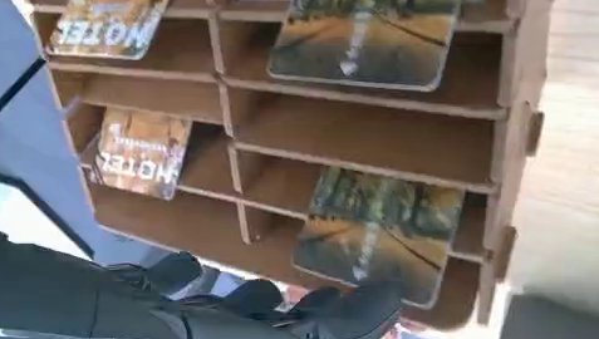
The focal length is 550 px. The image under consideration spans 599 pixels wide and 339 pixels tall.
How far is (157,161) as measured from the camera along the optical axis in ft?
0.774

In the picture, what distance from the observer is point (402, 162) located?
7.12 inches

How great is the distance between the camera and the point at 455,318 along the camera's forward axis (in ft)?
0.633

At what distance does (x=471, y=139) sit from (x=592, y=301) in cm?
28.6

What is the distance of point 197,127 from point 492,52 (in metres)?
0.130

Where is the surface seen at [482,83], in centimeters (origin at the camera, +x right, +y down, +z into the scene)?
(5.4, -2.5, 16.2)

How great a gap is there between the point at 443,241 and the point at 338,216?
0.124ft

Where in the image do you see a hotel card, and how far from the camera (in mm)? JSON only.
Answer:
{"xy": [372, 229], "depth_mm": 192}

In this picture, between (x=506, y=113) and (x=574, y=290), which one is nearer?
(x=506, y=113)

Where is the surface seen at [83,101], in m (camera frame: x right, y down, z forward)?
(-0.102, -0.032, 0.251)

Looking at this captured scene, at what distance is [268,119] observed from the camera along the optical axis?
209 millimetres

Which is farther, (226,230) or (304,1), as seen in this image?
(226,230)

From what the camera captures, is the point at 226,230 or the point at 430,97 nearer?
the point at 430,97

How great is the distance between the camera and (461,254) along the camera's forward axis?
0.182 metres

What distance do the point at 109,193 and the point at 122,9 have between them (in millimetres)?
105

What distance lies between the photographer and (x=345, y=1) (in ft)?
0.533

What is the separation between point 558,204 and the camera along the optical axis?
1.080ft

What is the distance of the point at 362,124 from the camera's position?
19.6 centimetres
